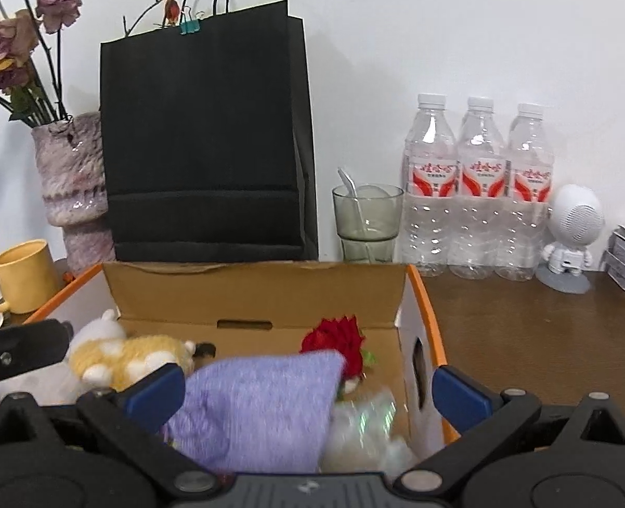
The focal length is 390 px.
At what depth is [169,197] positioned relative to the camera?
0.436 meters

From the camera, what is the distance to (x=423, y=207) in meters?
0.451

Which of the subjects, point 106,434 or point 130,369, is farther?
point 130,369

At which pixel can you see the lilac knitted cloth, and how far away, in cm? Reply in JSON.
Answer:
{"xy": [257, 408], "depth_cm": 20.0}

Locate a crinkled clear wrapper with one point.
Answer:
(369, 432)

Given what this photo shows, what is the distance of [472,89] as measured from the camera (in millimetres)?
435

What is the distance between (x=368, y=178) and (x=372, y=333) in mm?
225

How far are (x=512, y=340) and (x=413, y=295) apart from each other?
132mm

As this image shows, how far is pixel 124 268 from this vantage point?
0.382m

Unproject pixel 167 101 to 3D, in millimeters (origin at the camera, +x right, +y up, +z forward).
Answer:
(-165, 177, 397)

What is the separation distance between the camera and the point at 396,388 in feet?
0.976

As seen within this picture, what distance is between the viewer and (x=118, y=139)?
0.419 m

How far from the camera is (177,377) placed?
121 mm

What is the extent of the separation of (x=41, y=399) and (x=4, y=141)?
0.690m

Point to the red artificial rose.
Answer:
(335, 341)

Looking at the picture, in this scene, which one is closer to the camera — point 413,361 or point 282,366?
point 282,366

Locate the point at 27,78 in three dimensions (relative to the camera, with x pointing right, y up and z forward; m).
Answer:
(-0.354, 0.227, 0.349)

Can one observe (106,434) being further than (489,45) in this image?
No

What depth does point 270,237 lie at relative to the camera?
0.429 metres

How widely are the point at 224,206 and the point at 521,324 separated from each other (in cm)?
35.5
